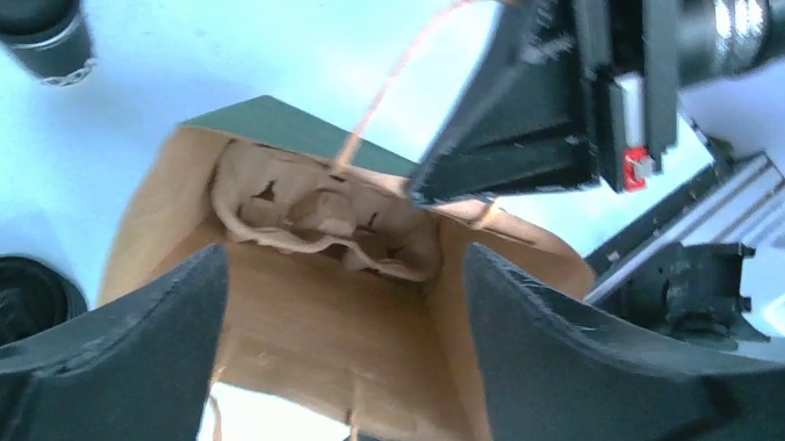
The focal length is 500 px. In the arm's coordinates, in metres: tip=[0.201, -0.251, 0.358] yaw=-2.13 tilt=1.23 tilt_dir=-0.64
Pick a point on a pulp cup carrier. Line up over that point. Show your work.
Pulp cup carrier: at (319, 212)
Where the gripper would land: (265, 337)
Offset right in the image ≈ 0.036 m
Offset up in the image ≈ 0.098 m
Image right, in the arm's axes = (cos(yaw), sin(yaw)) = (cos(-2.13), sin(-2.13)) = (-0.531, -0.848)
Image up, in the arm's axes = (-sin(yaw), cos(yaw)) = (0.848, -0.531)
Move = offset right * image right + offset up * image up = 0.036 * (-0.531, -0.848) + 0.098 * (0.848, -0.531) = (0.064, -0.083) m
Target = tip + move = (0.201, -0.251) + (0.064, -0.083) = (0.265, -0.334) m
Distance to move = sqrt(0.064^2 + (-0.083)^2) = 0.105 m
Lined up already (within 0.02 m)? 0.105 >= 0.02, so no
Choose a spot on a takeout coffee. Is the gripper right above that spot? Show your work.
Takeout coffee: at (29, 0)
Where the gripper would land: (265, 337)
Offset right in the image ≈ -0.210 m
Offset up in the image ≈ 0.250 m
Image right, in the arm's axes = (cos(yaw), sin(yaw)) = (cos(-2.13), sin(-2.13)) = (-0.531, -0.848)
Image up, in the arm's axes = (-sin(yaw), cos(yaw)) = (0.848, -0.531)
Move = offset right * image right + offset up * image up = -0.210 * (-0.531, -0.848) + 0.250 * (0.848, -0.531) = (0.324, 0.045) m
Target = tip + move = (0.201, -0.251) + (0.324, 0.045) = (0.525, -0.206) m
Distance to move = sqrt(0.324^2 + 0.045^2) = 0.327 m
Lined up (within 0.02 m)? 0.327 >= 0.02, so no
